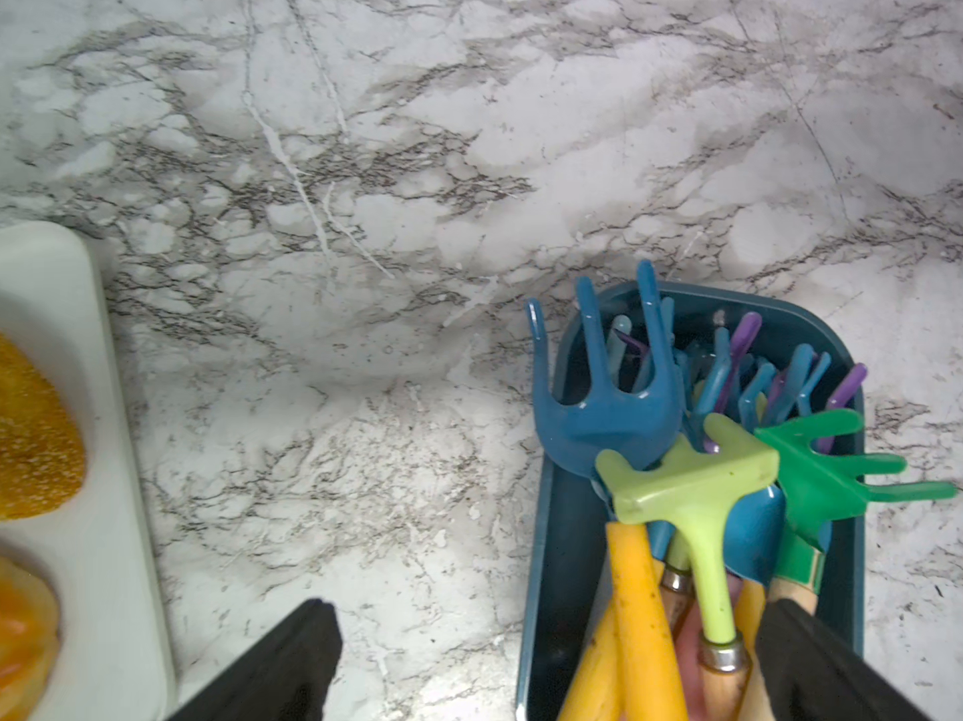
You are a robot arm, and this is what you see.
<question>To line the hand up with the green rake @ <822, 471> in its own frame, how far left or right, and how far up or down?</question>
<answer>122 mm right, 37 mm down.</answer>
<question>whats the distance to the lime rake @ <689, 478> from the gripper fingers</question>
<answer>107 mm.</answer>
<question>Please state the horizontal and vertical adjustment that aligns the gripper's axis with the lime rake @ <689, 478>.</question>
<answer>61 mm right, 33 mm down.</answer>
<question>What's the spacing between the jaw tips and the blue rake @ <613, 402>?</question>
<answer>124 mm.</answer>
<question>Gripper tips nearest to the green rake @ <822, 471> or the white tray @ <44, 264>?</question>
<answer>The green rake.</answer>
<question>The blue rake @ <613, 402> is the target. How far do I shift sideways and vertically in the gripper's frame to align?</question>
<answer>35 mm right, 21 mm down.</answer>
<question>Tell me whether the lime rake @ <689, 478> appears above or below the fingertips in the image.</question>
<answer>Above.</answer>
